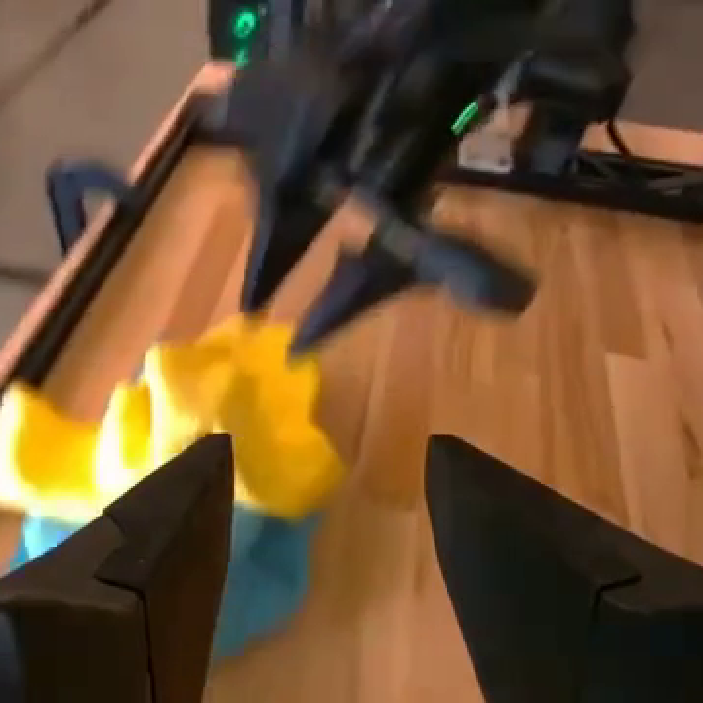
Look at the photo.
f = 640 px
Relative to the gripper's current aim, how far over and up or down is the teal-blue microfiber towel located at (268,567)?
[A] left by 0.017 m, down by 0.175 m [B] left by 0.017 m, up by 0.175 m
A

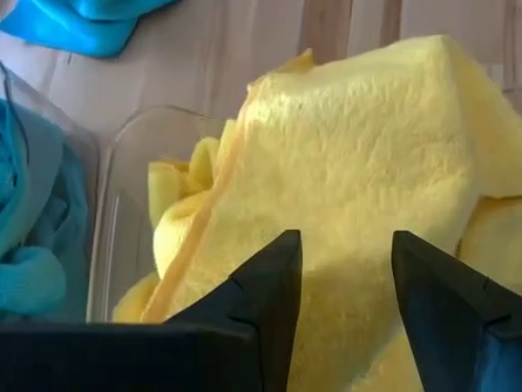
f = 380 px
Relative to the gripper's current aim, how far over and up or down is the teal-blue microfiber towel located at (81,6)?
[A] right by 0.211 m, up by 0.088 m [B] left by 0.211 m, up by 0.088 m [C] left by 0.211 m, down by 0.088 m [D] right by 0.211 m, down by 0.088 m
B

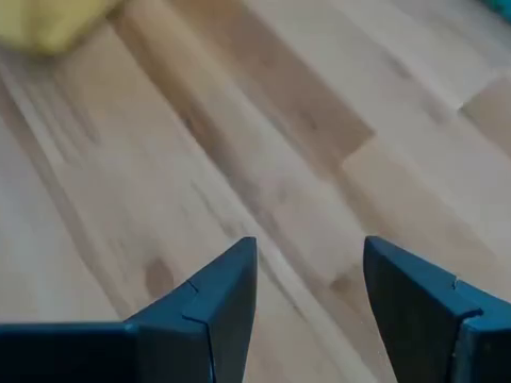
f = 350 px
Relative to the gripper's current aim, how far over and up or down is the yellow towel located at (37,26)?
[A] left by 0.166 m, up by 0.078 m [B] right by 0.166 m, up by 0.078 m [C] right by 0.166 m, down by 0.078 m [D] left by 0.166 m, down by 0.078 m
A

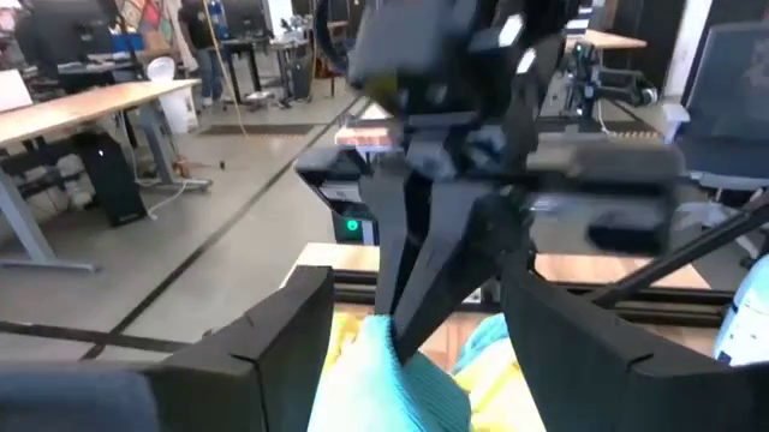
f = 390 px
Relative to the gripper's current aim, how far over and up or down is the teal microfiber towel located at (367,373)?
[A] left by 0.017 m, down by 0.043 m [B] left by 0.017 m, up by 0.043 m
A

